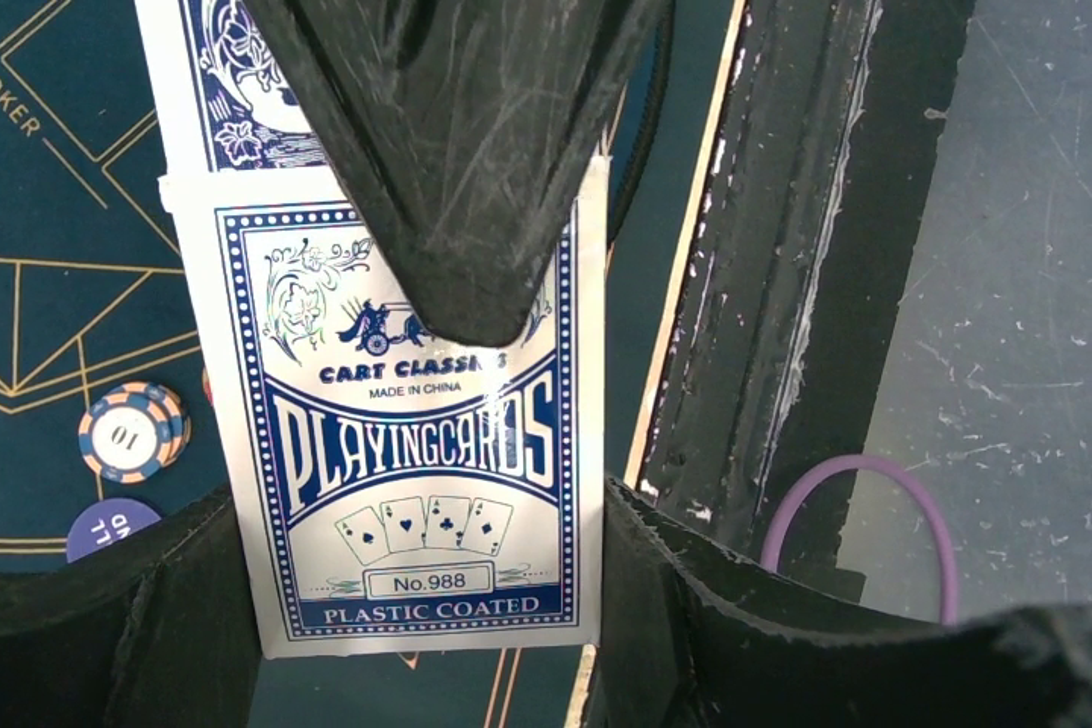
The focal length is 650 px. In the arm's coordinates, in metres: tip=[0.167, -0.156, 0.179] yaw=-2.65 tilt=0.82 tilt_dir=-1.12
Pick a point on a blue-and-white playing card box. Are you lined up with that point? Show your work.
Blue-and-white playing card box: pixel (419, 455)
Going straight down, the gripper lands at: (431, 476)
Offset right in the image ≈ -0.001 m
Offset up in the image ≈ 0.012 m
Image right, in the arm's axes = (cos(yaw), sin(yaw)) = (cos(-2.65), sin(-2.65)) = (-0.882, -0.472)
Image up, in the arm's axes = (-sin(yaw), cos(yaw)) = (0.472, -0.882)
Move = offset right × image right + offset up × image up = -0.001 × (-0.882, -0.472) + 0.012 × (0.472, -0.882) = (0.007, -0.010) m
Goal = tip + move = (0.167, -0.156) + (0.007, -0.010) = (0.174, -0.166) m
Length of the move = √(0.007² + (-0.010)²) = 0.012 m
Lined up (within 0.02 m)? 0.012 < 0.02, so yes
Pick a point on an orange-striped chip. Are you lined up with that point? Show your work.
Orange-striped chip: pixel (132, 434)
Going straight down, the gripper lands at: (431, 476)
Offset right in the image ≈ -0.133 m
Offset up in the image ≈ -0.007 m, ignoring height (the point only appears above the landing spot because of the viewpoint)
Image right, in the arm's axes = (cos(yaw), sin(yaw)) = (cos(-2.65), sin(-2.65)) = (-0.882, -0.472)
Image up, in the arm's axes = (-sin(yaw), cos(yaw)) = (0.472, -0.882)
Move = offset right × image right + offset up × image up = -0.133 × (-0.882, -0.472) + (-0.007) × (0.472, -0.882) = (0.114, 0.069) m
Goal = tip + move = (0.167, -0.156) + (0.114, 0.069) = (0.281, -0.087) m
Length of the move = √(0.114² + 0.069²) = 0.133 m
Lined up (within 0.02 m)? 0.133 ≥ 0.02, so no
